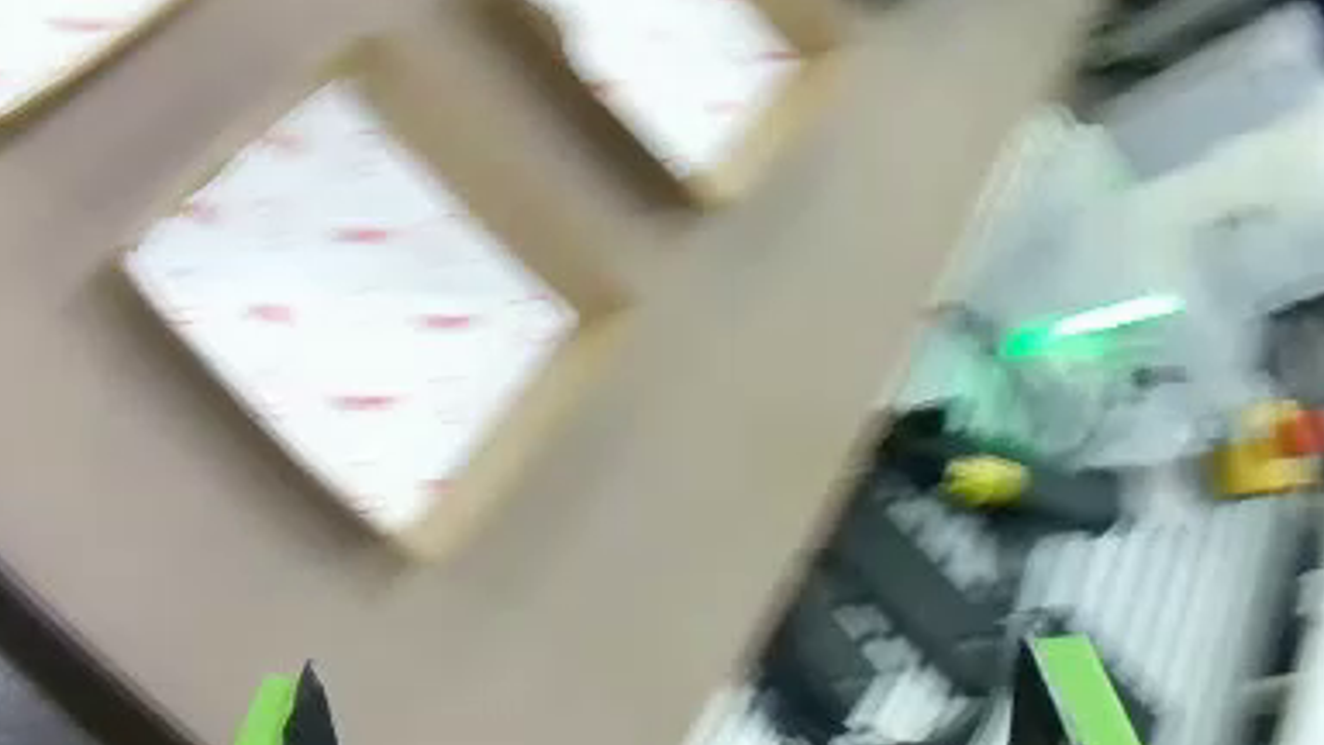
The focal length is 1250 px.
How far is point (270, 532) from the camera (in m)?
0.384
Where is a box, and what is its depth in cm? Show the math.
Pixel: (380, 298)
Endpoints: (243, 142), (525, 454)
Apparent span = √((525 − 243)² + (454 − 142)²) = 421 px
Physical span ≈ 14.8 cm
Depth = focal length × physical span / apparent span = 1250 × 14.8 / 421 = 43.9 cm
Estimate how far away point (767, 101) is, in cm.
57.3
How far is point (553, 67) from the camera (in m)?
0.504
